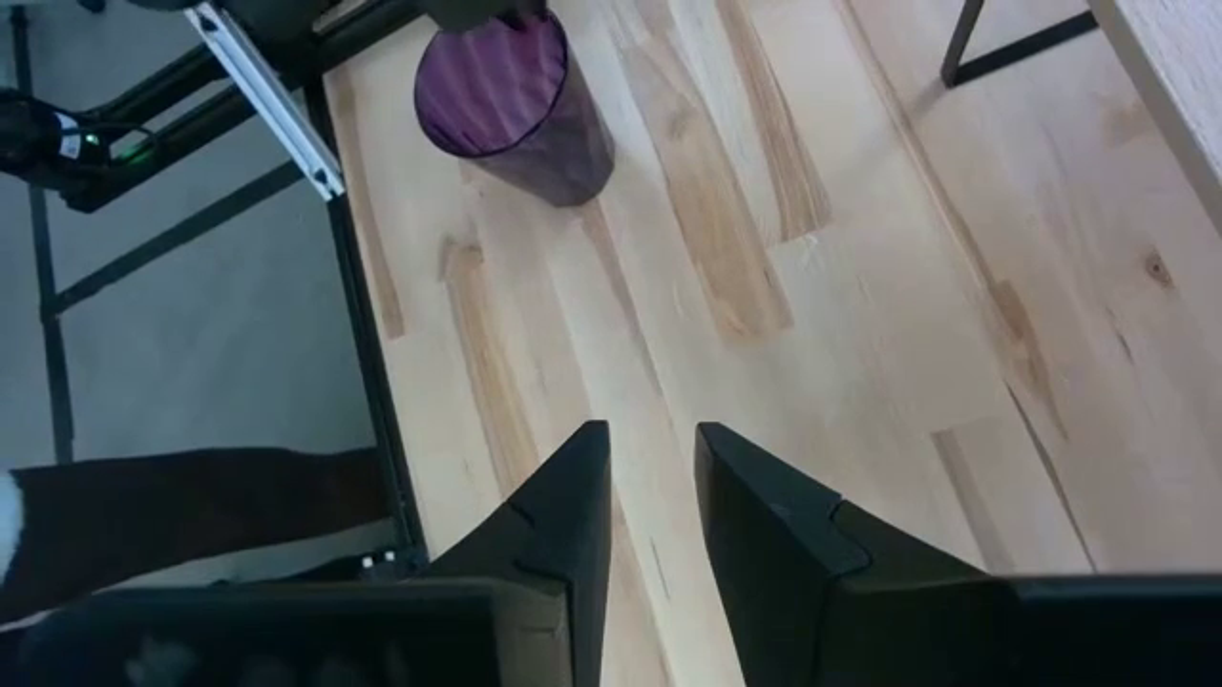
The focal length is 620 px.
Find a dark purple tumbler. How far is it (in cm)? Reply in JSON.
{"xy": [506, 111], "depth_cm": 36.5}
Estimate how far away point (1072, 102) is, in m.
0.330
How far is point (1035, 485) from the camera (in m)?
0.312
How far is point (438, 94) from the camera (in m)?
0.335
